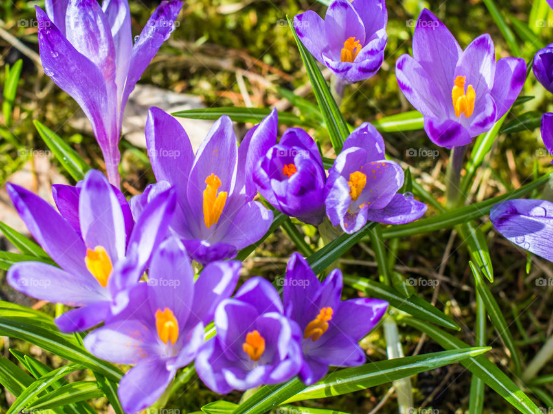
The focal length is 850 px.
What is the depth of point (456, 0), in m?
0.491
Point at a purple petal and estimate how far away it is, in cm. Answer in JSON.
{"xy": [119, 28], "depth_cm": 32.2}
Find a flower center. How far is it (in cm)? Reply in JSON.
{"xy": [213, 200], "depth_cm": 29.7}
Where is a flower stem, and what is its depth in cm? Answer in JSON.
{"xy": [454, 176], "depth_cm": 36.6}
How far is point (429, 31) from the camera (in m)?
0.323
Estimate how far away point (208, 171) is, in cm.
30.5
